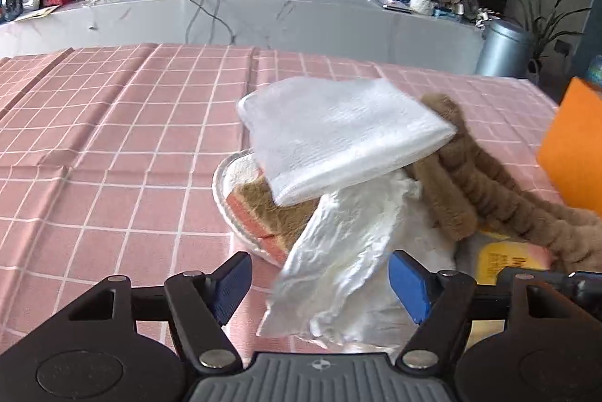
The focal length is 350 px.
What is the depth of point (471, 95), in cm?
48.3
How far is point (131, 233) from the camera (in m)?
0.218
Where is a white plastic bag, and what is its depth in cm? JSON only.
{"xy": [319, 137], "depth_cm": 16.8}
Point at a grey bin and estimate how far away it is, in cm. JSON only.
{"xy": [509, 45], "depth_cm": 128.3}
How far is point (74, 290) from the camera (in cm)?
17.5
